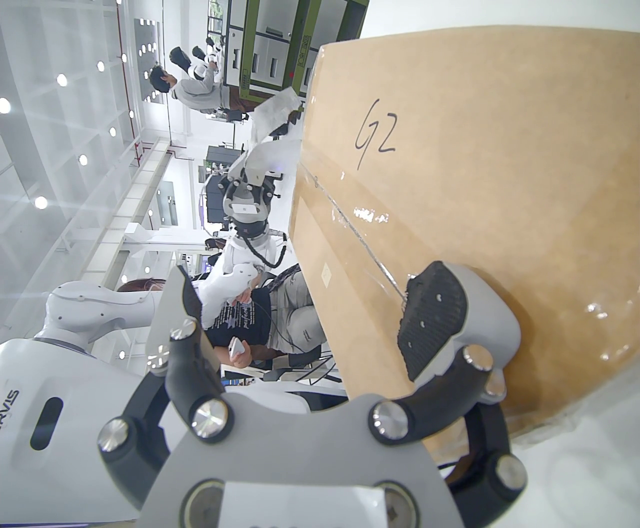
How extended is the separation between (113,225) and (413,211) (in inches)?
259.64

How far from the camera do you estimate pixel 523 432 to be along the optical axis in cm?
8.0

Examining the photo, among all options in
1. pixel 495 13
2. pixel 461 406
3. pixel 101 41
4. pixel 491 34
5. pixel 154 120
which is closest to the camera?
pixel 461 406

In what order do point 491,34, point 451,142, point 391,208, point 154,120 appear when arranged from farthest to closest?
point 154,120 > point 391,208 > point 451,142 > point 491,34

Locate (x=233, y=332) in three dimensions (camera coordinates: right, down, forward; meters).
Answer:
(-0.347, 0.326, 1.031)

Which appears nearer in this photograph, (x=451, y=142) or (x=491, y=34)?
(x=491, y=34)

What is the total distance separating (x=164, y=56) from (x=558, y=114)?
23.659ft

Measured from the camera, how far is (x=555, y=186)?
69 millimetres

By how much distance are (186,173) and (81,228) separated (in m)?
2.549

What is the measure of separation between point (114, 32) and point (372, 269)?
7.715 metres

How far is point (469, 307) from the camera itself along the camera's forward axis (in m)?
0.071

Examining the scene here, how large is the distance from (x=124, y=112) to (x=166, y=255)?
3.513m

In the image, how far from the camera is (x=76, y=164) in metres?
4.140

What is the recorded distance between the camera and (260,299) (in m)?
1.147

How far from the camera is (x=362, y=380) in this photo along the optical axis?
0.584 ft

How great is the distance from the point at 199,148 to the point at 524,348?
23.485 feet

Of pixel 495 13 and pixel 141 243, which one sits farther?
pixel 141 243

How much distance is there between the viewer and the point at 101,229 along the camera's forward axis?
190.51 inches

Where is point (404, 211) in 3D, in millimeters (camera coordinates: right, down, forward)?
(52, -26, 136)

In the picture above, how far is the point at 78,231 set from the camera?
4.204 meters

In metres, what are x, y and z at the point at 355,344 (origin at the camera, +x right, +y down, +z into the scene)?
(0.033, 0.068, 0.187)

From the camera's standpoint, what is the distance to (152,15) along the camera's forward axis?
4381 millimetres

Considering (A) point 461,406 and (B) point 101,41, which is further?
(B) point 101,41
